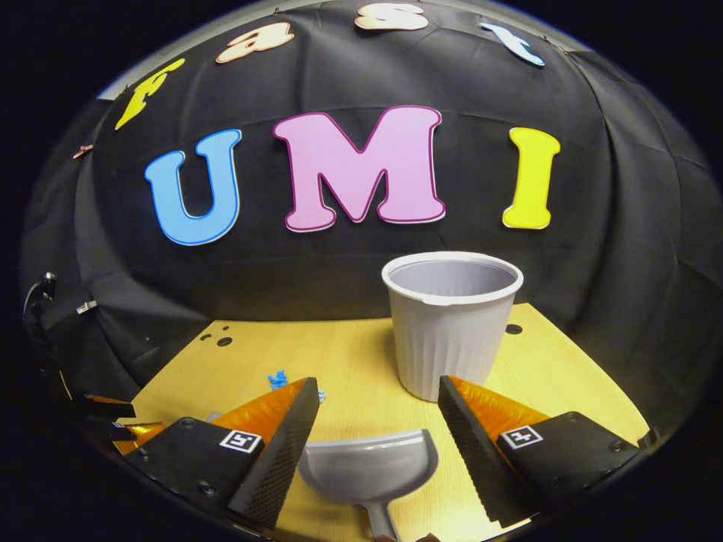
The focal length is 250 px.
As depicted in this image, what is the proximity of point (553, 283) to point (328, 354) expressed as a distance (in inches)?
27.92

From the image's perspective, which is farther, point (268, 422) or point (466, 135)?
point (466, 135)

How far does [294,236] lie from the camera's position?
21.93 inches

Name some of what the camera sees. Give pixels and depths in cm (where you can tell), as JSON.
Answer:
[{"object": "dustpan", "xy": [368, 470]}, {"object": "pale ribbed garbage bin", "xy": [450, 322], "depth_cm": 28.7}]

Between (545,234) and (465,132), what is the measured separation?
0.384 m

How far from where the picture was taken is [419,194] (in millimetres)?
507

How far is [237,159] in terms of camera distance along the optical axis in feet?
1.546

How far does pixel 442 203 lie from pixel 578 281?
587mm

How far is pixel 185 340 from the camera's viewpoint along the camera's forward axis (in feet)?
1.991

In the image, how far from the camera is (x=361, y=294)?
2.023ft

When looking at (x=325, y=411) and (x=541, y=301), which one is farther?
(x=541, y=301)

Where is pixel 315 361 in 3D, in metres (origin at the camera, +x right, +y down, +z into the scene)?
(-0.107, 0.235, 0.511)

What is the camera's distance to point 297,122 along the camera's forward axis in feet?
1.438

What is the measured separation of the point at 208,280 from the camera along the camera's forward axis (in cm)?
61.0

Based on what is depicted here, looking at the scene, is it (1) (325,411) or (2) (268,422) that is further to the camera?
(1) (325,411)

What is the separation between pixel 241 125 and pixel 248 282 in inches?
18.83

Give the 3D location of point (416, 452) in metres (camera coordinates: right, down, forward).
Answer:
(0.077, 0.304, 0.253)

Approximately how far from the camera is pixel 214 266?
1.936 feet
